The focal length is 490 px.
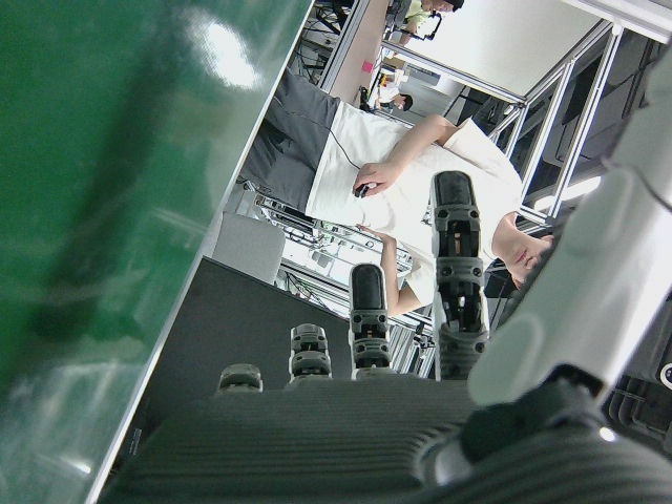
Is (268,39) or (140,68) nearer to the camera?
(140,68)

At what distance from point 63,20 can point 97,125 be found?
2.3cm

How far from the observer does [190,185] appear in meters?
0.157

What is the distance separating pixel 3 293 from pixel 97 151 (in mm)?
32

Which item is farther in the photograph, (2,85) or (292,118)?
(292,118)

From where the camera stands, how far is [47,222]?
3.68 inches

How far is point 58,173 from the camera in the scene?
3.57 inches

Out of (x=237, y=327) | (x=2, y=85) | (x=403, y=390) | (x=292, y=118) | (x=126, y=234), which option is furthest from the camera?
(x=292, y=118)

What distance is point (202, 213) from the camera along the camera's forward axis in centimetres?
18.1

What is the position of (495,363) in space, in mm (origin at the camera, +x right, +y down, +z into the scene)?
(25, 17, 76)

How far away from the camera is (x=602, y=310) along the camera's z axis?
0.068 m

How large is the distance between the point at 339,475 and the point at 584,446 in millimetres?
33

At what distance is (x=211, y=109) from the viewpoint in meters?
0.149

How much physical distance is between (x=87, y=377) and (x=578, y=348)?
0.128 m

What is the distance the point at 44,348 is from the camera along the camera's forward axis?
110mm

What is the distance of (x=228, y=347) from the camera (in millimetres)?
546

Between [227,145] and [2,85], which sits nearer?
[2,85]

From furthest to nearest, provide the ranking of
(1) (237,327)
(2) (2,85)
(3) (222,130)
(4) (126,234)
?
1. (1) (237,327)
2. (3) (222,130)
3. (4) (126,234)
4. (2) (2,85)

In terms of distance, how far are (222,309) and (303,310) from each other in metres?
0.092

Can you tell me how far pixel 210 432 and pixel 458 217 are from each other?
4.92 inches

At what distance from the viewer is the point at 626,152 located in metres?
0.073

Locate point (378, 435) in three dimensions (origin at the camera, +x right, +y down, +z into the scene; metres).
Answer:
(0.007, 0.029, 0.079)

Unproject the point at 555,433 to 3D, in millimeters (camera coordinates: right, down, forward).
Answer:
(28, 23, 63)
